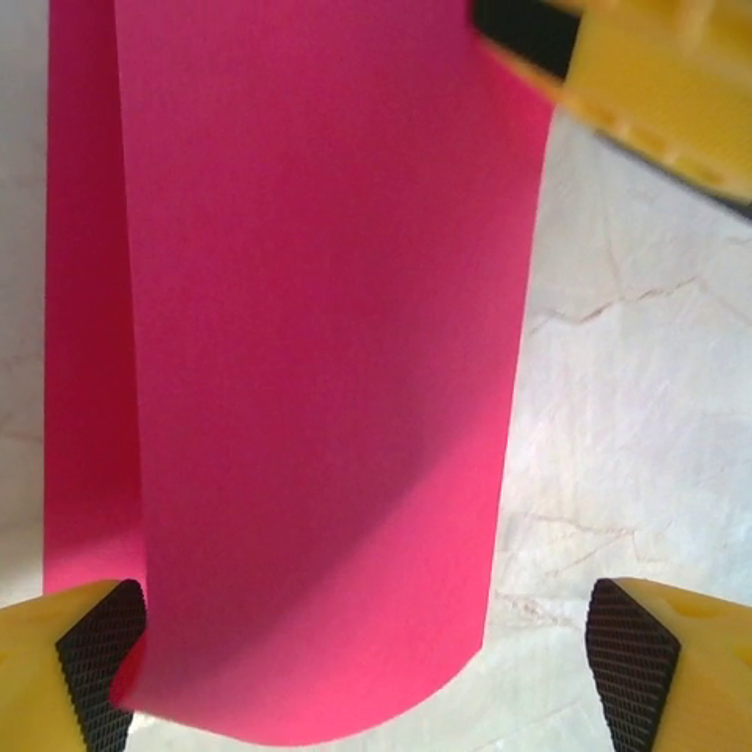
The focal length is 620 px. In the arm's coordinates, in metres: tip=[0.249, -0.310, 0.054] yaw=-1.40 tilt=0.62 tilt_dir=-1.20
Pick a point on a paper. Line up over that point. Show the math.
Paper: at (329, 180)
Spot straight below the gripper: (269, 518)
Offset right in the image ≈ 0.016 m
Offset up in the image ≈ 0.060 m
Image right, in the arm's axes = (cos(yaw), sin(yaw)) = (cos(-1.40), sin(-1.40)) = (0.170, -0.985)
Image up, in the arm's axes = (-sin(yaw), cos(yaw)) = (0.985, 0.170)
Move = offset right · image right + offset up · image up = 0.016 · (0.170, -0.985) + 0.060 · (0.985, 0.170) = (0.062, -0.006) m
Target = tip + move = (0.249, -0.310) + (0.062, -0.006) = (0.311, -0.316) m
Length of the move = √(0.062² + (-0.006)²) = 0.062 m
Lined up before the move (within 0.02 m)? 0.062 ≥ 0.02, so no
